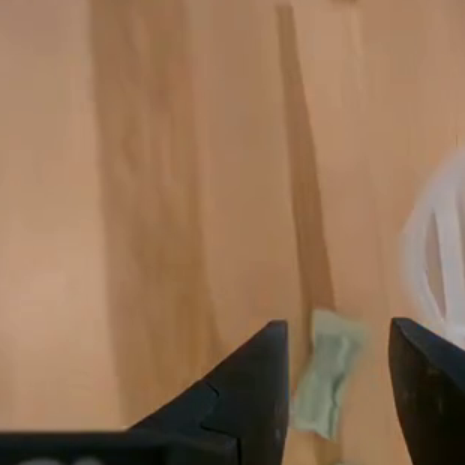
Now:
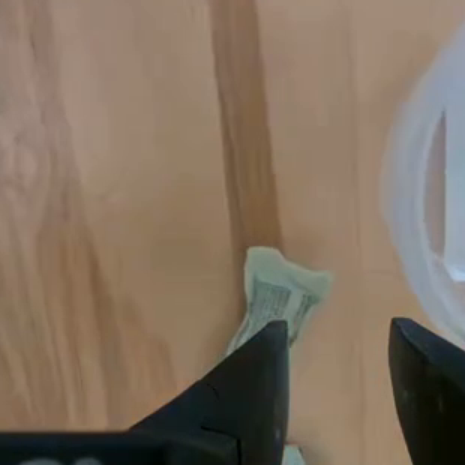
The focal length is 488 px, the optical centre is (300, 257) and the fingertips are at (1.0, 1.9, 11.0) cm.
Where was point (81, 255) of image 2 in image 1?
[203, 316]
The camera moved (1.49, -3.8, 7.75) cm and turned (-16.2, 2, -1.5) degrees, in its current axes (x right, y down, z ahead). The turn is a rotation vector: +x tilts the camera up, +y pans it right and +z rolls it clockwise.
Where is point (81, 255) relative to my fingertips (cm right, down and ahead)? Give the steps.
Same point in image 1: (203, 316)
Lens distortion: small
Corrected for the turn = (203, 316) rotated by (16.2, -2, 1.5) degrees = (185, 174)
Parallax in x = 185 - 81 = 104 px
Pixels from centre = 185 - 300 = -115 px
Depth = (focal length * move right - pixels from centre * move ahead) / parallax = (488 * 1.49 - (-115) * 7.75) / 104 = (727.12 - (-891.25)) / 104 = 1618.37 / 104 = 15.6 cm
Right of the camera = (x - centre x) * depth / focal length = (81 - 300) * 15.6 / 488 = -7.0 cm
Down from the camera = (y - centre y) * depth / focal length = (255 - 257) * 15.6 / 488 = -0.1 cm
From the fingertips = (right, down, depth) - fingertips = (-7.0, -0.1, 15.6) - (1.0, 1.9, 11.0) = (-8.0, -2.0, 4.6) cm
Would closing now pinch that exact spot? no
